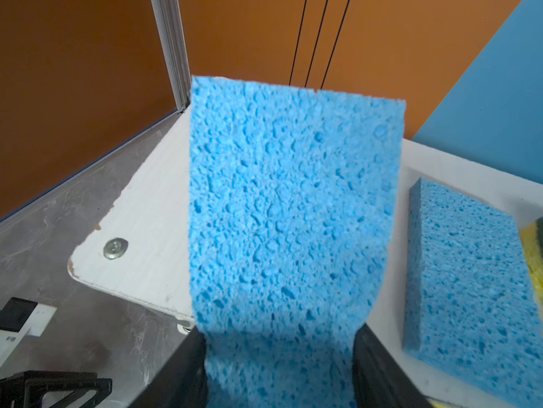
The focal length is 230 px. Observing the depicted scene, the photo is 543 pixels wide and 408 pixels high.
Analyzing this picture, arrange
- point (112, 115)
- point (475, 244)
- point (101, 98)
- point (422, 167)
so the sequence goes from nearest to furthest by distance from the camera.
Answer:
point (475, 244) < point (422, 167) < point (101, 98) < point (112, 115)

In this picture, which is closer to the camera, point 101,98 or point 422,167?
point 422,167

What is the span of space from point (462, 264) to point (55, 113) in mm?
701

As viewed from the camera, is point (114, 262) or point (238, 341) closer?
point (238, 341)

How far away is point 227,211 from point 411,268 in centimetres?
13.5

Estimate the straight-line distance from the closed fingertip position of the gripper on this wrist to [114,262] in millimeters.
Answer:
101

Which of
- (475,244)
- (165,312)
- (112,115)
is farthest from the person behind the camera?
(112,115)

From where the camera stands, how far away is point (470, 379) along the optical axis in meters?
0.115

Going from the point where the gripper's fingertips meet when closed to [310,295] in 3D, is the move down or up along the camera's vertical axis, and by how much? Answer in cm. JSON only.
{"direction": "up", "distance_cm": 1.8}

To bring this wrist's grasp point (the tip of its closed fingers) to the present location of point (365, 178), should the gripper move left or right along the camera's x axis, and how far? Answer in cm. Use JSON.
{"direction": "right", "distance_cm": 2.8}

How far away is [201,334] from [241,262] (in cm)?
2.5

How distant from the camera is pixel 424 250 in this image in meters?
0.144

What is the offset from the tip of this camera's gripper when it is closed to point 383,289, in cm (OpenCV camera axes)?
(6.8, 0.4, 5.0)

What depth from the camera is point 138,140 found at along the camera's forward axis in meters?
0.619

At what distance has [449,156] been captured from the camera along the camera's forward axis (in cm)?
22.1

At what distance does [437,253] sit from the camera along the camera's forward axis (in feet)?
0.474

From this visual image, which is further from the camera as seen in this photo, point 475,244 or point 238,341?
point 475,244

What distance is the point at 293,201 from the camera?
0.078m

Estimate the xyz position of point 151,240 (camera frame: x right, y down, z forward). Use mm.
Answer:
(-71, 20, 142)

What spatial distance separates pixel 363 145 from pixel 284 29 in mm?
463

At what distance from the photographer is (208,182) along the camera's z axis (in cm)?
7.7

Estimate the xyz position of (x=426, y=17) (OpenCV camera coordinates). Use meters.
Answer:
(0.221, -0.247, 0.305)

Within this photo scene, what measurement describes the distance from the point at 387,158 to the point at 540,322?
15.7 cm

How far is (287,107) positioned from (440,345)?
0.138m

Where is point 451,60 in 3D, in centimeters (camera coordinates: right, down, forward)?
(26.7, -19.9, 31.7)

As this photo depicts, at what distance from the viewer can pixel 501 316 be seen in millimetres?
129

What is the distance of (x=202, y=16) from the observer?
51.9cm
